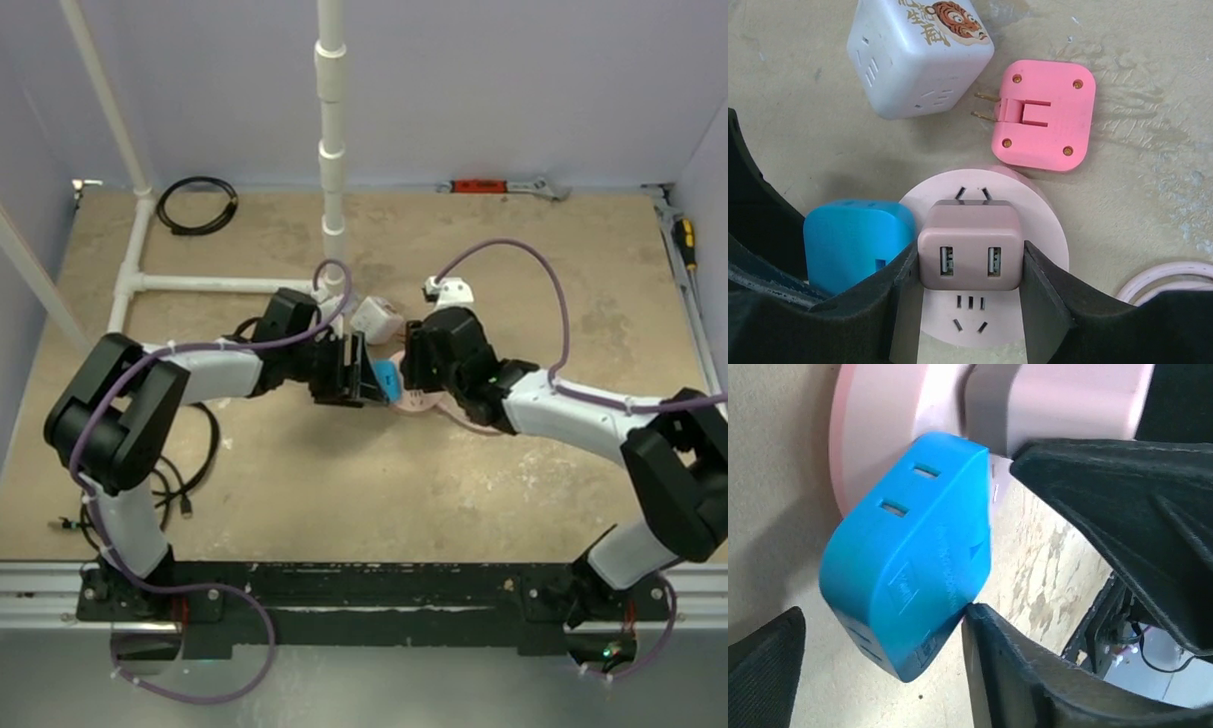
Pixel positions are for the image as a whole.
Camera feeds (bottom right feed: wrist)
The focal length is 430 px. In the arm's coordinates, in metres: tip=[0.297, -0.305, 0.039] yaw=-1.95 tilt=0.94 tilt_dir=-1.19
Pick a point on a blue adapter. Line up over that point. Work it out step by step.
Blue adapter: pixel (908, 561)
Going straight down, the gripper lands at: (889, 610)
Offset right in the image ≈ -0.029 m (measured parallel to the ground, though from here the point appears right of the landing spot)
Offset up in the image ≈ 0.033 m
Image right, in the arm's axes = (cos(yaw), sin(yaw)) = (cos(-1.95), sin(-1.95)) = (-0.370, -0.929)
Image up, in the arm's axes = (-sin(yaw), cos(yaw)) = (0.929, -0.370)
Move = offset right · image right + offset up · image up = -0.029 · (-0.370, -0.929) + 0.033 · (0.929, -0.370) = (0.041, 0.015) m
Goal = tip + move = (0.297, -0.305) + (0.041, 0.015) = (0.338, -0.290) m
Distance to move = √(0.041² + 0.015²) = 0.044 m
Lined up before moving (within 0.02 m)? 0.044 ≥ 0.02, so no
